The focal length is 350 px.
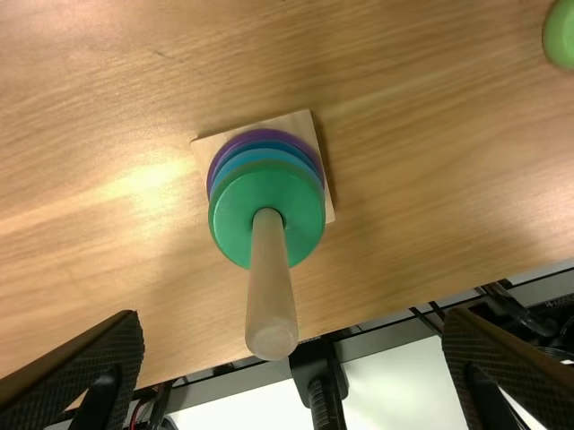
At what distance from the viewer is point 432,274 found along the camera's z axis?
0.30 m

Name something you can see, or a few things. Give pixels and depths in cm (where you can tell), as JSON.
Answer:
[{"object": "metal rail", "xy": [216, 388], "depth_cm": 34.2}, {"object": "peg", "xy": [270, 296]}, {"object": "purple ring", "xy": [235, 141]}]

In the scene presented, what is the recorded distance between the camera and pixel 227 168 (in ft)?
0.63

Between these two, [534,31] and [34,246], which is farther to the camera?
[34,246]

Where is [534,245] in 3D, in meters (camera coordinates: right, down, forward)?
(0.215, 0.029, 0.304)

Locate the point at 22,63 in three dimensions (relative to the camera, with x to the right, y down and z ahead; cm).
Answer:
(-17.5, -9.9, 22.8)

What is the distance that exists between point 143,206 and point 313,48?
0.17 m

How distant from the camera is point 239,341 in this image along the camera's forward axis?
31.2 cm

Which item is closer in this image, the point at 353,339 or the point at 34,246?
the point at 34,246

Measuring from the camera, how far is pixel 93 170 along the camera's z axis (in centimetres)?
25.4

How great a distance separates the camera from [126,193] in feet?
0.86

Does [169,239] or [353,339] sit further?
[353,339]

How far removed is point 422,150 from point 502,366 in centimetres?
22.6

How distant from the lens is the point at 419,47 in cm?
24.4

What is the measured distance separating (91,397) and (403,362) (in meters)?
0.33

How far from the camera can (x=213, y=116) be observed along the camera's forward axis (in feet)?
0.81

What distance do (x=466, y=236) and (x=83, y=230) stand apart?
310 millimetres

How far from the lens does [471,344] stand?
76 millimetres
